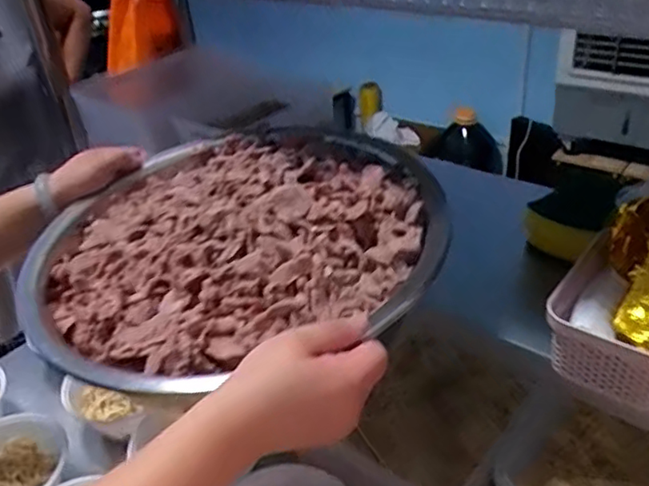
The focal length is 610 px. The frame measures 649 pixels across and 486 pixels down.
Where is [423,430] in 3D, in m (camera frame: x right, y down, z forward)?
(0.122, 0.232, 0.755)

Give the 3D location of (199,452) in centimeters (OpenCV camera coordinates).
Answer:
(-7.4, 12.4, 35.9)

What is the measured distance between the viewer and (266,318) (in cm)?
45.9

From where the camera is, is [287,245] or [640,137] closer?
[287,245]

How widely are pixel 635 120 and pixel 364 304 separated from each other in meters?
1.79

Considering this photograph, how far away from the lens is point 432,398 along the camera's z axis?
798mm

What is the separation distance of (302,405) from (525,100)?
7.375ft

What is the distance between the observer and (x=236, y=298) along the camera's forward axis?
1.563 ft

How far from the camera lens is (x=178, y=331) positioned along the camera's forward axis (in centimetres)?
45.8

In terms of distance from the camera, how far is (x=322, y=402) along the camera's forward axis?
37.5 cm

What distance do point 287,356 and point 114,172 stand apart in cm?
35.5

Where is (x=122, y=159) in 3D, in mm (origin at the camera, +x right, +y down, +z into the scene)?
(-216, -89, 641)

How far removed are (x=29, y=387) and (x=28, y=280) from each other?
16.47 inches

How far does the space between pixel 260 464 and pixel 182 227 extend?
314 millimetres

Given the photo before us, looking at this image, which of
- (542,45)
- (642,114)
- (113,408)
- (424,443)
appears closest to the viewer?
(424,443)

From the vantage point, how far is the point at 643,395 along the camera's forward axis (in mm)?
477

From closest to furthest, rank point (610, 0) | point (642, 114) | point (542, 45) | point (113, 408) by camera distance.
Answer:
point (610, 0)
point (113, 408)
point (642, 114)
point (542, 45)

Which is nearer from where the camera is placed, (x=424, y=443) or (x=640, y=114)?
(x=424, y=443)

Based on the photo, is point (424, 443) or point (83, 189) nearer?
point (83, 189)

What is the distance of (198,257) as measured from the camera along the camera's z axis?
50.8 cm

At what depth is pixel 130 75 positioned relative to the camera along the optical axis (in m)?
0.91

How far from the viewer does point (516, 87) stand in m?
2.36

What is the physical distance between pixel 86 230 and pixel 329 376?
13.33 inches
